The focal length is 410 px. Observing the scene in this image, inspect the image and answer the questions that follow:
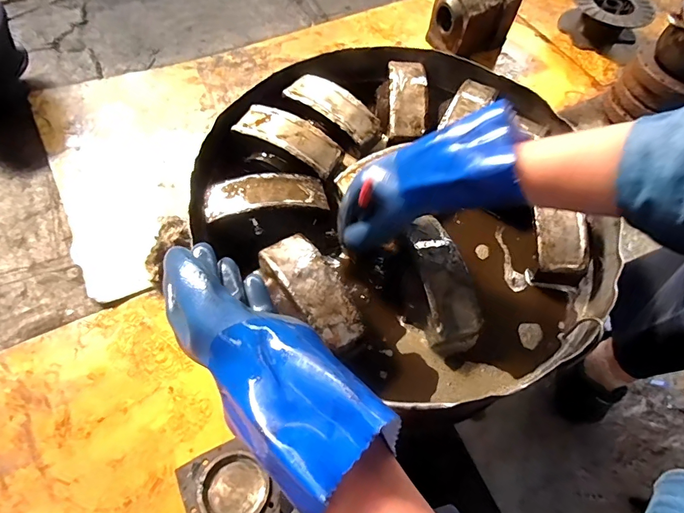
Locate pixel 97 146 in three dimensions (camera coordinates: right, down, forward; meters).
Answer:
(-0.643, -0.290, 1.078)

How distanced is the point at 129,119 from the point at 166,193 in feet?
0.88

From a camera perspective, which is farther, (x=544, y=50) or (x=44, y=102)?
(x=544, y=50)

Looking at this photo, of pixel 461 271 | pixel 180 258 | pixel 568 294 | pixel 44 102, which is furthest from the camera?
pixel 44 102

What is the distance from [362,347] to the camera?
0.52m

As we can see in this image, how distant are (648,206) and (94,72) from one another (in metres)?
1.44

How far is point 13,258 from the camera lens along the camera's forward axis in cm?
95.6

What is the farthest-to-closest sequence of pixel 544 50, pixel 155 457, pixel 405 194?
pixel 544 50 > pixel 155 457 > pixel 405 194

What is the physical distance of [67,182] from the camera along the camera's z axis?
103.3cm

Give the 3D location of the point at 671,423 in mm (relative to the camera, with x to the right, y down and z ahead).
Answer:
(667, 338, 827)

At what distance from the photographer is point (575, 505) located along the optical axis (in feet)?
2.46

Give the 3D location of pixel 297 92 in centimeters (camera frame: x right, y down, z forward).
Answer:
(-6.9, -25.6, 63.9)

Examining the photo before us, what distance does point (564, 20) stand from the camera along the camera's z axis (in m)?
1.38

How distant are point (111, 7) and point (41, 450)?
1368 millimetres

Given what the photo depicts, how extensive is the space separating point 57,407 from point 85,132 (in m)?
0.70

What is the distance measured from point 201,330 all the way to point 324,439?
0.367ft

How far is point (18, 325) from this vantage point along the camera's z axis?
890 mm

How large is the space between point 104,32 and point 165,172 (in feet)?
2.12

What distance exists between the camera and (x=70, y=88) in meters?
1.16

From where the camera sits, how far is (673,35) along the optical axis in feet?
3.11

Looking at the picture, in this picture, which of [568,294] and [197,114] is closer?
[568,294]

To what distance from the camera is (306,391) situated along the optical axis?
0.25 m
